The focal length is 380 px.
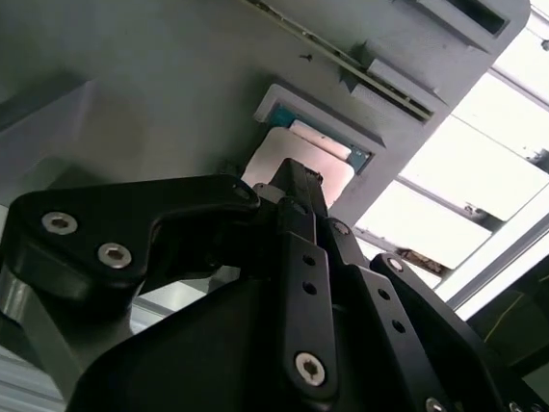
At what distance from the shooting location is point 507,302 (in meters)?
1.34

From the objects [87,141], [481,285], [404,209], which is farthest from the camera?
[481,285]

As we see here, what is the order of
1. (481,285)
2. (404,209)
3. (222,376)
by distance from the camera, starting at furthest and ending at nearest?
(481,285) → (404,209) → (222,376)

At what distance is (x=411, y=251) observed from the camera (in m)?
0.22

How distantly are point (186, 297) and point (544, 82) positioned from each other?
22.2cm

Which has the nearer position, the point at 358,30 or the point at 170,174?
the point at 358,30

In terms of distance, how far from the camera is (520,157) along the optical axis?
0.18 m

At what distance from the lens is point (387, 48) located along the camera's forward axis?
15.2 cm

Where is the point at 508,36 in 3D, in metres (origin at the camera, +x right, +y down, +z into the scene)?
(0.080, -0.058, 0.130)

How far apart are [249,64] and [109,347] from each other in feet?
0.41

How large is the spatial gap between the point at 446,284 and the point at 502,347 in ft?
5.11

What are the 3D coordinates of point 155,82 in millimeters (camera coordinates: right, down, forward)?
(-52, -54, 165)

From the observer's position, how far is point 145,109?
17.1 centimetres

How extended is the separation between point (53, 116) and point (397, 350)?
14.8 cm

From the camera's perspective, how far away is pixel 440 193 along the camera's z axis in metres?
0.20

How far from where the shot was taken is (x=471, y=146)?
0.18 meters

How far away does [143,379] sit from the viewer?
2.26 inches

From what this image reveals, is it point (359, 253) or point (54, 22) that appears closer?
point (359, 253)

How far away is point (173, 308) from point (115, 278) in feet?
0.64

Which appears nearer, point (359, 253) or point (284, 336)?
point (284, 336)

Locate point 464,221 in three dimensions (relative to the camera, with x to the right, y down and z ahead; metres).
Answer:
(0.102, 0.008, 0.204)

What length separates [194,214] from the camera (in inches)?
3.85

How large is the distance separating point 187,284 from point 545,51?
21.7cm
